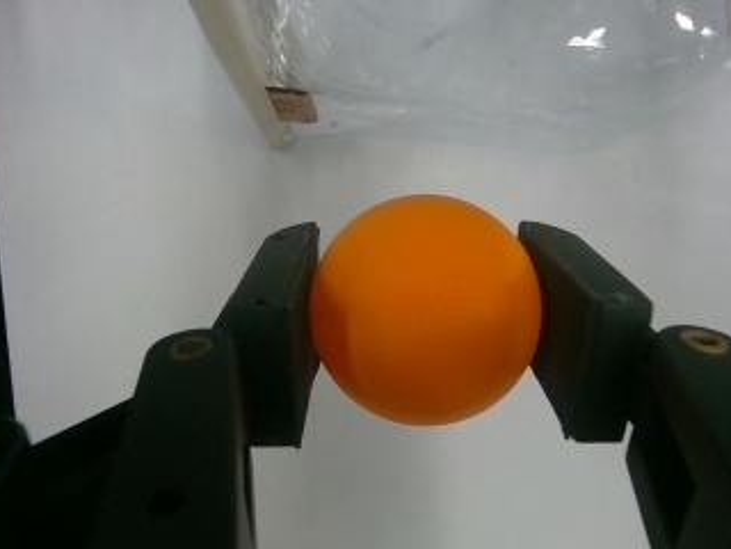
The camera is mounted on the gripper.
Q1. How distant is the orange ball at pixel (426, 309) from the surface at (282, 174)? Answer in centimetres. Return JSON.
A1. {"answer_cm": 19.1}

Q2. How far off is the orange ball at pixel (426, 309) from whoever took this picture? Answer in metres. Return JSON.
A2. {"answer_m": 0.084}

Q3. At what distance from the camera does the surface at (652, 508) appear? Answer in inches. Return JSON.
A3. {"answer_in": 2.7}

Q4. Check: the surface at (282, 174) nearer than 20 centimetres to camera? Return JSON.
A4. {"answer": false}

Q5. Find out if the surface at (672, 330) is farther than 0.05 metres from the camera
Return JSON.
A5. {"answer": true}

